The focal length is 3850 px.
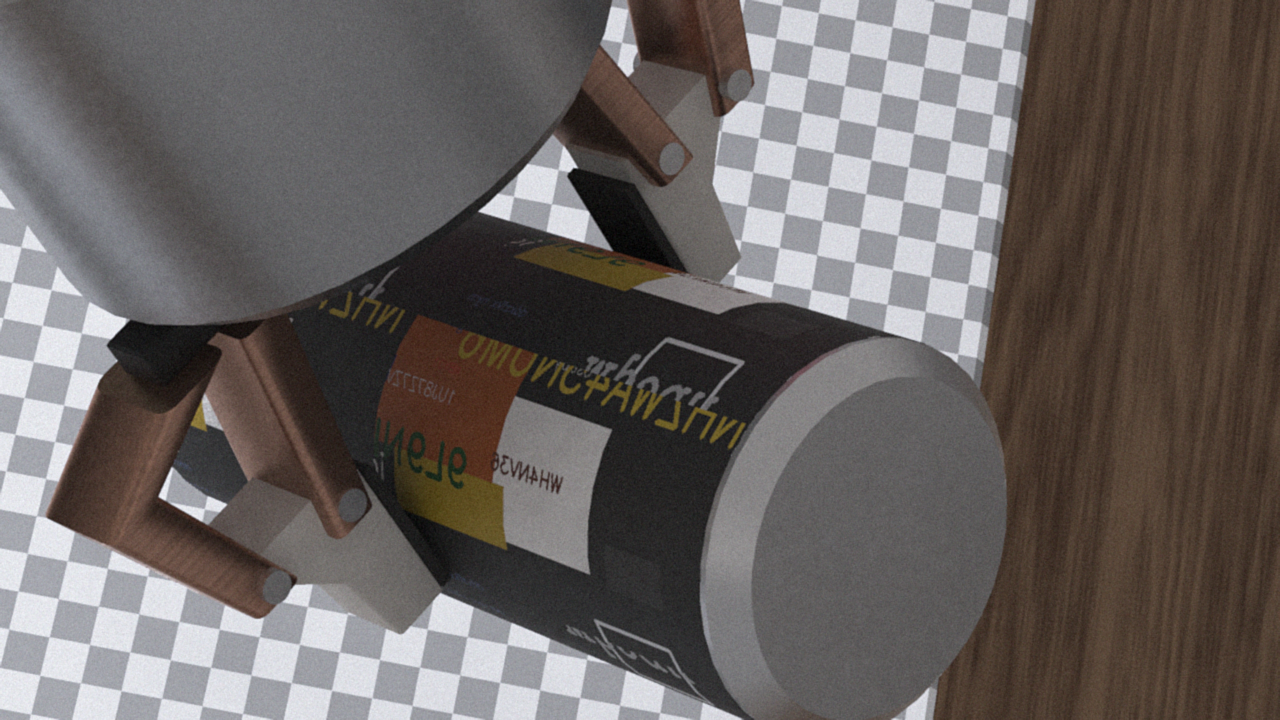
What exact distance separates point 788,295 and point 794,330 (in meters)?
0.382

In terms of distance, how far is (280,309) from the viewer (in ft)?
1.543

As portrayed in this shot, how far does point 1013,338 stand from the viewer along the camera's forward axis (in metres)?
1.631

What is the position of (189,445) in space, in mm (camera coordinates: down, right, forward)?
(12, -66, 561)

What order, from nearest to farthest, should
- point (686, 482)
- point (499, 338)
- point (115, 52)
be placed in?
point (115, 52)
point (686, 482)
point (499, 338)

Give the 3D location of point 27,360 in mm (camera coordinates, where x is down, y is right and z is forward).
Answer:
(0, -135, 846)

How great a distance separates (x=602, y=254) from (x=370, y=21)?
83mm

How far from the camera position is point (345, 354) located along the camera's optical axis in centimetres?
52.8

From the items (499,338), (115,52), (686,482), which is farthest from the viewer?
(499,338)

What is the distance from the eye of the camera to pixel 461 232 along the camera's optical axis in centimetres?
53.6

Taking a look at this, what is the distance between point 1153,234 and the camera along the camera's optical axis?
65.18 inches

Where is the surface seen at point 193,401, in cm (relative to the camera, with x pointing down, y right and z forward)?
(0.5, -5.6, 48.4)

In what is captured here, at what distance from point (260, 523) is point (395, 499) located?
0.019 metres

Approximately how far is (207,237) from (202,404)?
94 millimetres

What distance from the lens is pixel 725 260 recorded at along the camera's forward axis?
0.542 metres

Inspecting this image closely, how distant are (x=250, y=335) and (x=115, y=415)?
0.066ft

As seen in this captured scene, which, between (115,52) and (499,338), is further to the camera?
(499,338)

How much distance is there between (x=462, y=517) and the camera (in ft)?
1.672

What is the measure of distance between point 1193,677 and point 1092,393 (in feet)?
0.425

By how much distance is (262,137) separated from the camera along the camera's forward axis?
45.2cm

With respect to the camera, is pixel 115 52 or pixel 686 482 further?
pixel 686 482

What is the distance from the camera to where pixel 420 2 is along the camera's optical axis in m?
0.453

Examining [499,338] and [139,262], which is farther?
[499,338]
